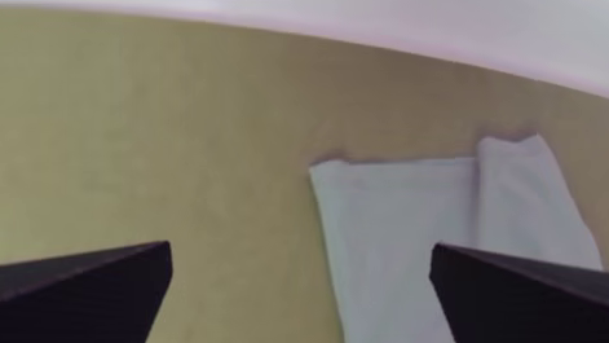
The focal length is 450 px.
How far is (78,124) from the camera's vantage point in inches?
10.71

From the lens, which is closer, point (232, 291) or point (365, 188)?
point (232, 291)

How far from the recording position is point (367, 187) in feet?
1.057

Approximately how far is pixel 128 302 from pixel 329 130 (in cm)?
25.7

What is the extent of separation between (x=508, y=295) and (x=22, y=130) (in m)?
0.296

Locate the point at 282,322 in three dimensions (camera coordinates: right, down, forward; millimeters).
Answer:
(-14, 96, 272)

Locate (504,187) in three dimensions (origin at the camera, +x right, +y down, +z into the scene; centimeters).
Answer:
(17.4, 1.6, 36.2)

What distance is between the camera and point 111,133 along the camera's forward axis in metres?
0.278

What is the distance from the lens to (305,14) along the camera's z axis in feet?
1.146

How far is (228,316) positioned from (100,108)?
16.2 centimetres

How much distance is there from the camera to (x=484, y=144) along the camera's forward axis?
0.369 metres

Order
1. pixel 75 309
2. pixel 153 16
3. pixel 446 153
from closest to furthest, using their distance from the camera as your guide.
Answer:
pixel 75 309
pixel 153 16
pixel 446 153

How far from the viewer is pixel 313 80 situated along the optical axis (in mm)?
338

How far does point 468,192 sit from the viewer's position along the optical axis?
349 mm

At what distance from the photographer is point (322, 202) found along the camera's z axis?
1.009ft

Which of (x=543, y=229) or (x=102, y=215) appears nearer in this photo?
(x=102, y=215)

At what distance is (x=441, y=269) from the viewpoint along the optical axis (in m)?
0.102

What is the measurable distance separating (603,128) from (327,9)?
1.182 feet

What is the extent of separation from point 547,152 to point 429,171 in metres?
0.151

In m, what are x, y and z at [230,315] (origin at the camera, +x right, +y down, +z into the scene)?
(-0.045, 0.089, 0.264)

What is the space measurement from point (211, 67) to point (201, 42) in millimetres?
24

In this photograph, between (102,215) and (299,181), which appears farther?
(299,181)

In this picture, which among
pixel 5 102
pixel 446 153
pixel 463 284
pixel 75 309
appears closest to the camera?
pixel 75 309
